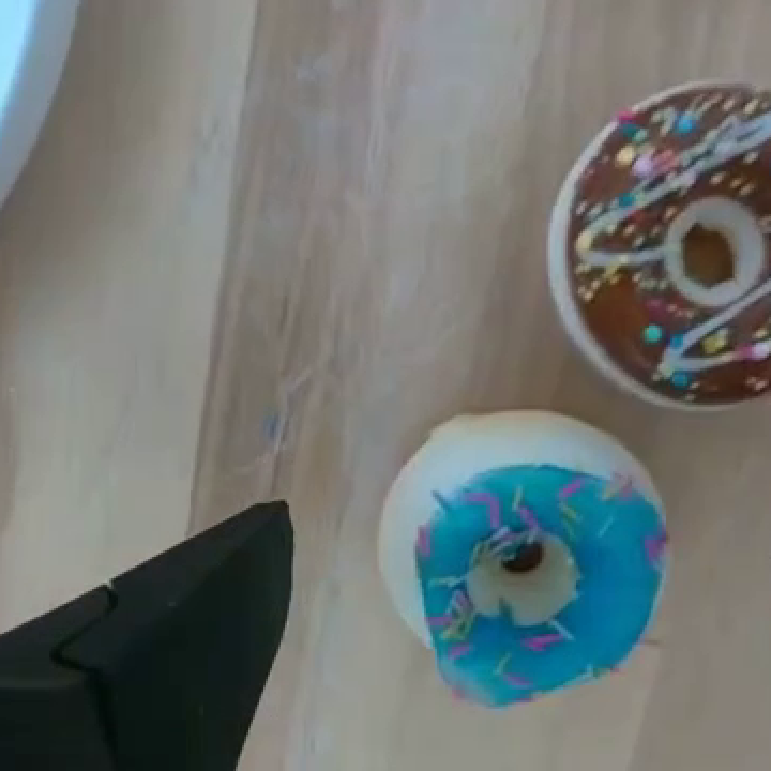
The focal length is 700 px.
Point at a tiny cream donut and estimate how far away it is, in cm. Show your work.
Position in the image: (525, 555)
Endpoints: (388, 591), (661, 504)
Apparent size = √((661 − 388)² + (591 − 504)²) = 287 px
Physical size ≈ 4.8 cm
Depth = focal length × physical size ÷ apparent size = 700 × 4.8 ÷ 287 = 11.7 cm
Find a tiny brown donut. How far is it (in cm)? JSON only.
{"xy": [714, 245], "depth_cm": 10.1}
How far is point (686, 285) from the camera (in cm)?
10.2
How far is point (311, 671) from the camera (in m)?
0.139
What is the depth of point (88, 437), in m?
0.130
